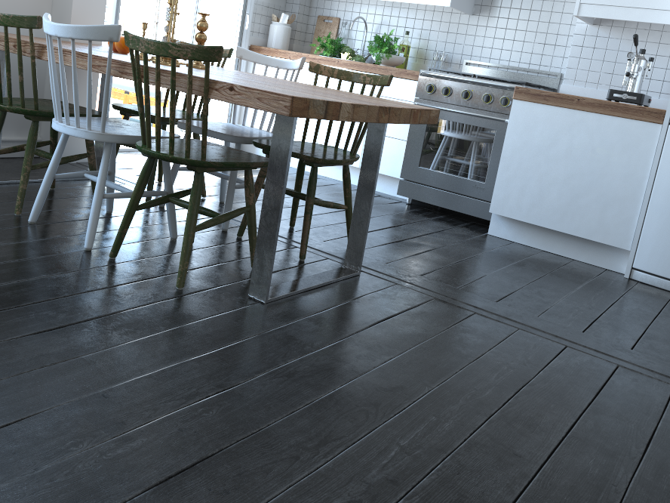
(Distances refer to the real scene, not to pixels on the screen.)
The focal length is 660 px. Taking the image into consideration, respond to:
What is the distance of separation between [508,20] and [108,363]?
3782 mm

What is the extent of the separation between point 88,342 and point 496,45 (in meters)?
3.68

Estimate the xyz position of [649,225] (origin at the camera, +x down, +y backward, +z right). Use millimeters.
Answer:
(-135, -3411, 1596)

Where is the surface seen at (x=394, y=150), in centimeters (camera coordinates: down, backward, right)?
(-69, -454, 41)

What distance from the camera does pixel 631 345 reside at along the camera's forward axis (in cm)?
252

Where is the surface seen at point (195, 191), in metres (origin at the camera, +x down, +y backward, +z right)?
(-0.21, -2.25, -0.48)

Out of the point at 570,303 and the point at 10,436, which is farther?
the point at 570,303

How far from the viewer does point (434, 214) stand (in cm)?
430

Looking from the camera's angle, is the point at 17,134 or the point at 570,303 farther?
the point at 17,134

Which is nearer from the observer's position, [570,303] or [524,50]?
[570,303]

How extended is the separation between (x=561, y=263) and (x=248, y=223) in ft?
6.10

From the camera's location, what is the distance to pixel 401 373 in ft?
6.41

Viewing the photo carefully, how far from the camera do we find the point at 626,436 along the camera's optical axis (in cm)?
183

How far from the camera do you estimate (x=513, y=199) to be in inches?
149

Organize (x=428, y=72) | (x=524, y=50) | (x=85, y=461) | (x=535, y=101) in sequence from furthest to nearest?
(x=524, y=50) → (x=428, y=72) → (x=535, y=101) → (x=85, y=461)

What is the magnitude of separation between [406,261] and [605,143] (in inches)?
51.4

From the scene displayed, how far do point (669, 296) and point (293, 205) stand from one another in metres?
1.88

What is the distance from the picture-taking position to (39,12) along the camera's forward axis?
3.66 metres

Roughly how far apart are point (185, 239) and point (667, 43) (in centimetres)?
316

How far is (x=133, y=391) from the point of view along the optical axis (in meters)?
1.60

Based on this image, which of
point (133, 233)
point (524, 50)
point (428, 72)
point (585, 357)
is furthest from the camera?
point (524, 50)

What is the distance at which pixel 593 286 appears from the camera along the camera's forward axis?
323cm

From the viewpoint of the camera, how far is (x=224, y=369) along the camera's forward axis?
179 centimetres
